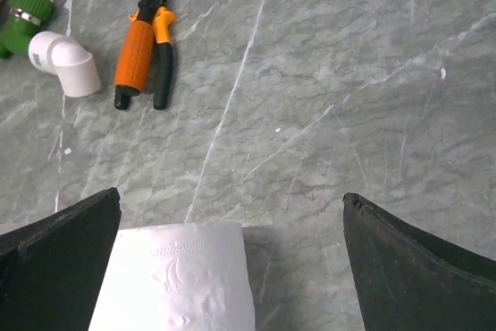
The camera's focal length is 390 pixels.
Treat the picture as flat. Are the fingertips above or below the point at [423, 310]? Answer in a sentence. In the picture, the fingertips are above the point at [423, 310].
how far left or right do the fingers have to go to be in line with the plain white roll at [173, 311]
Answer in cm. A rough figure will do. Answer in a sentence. It comes to 3 centimeters to the left.
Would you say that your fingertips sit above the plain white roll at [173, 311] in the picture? Yes.
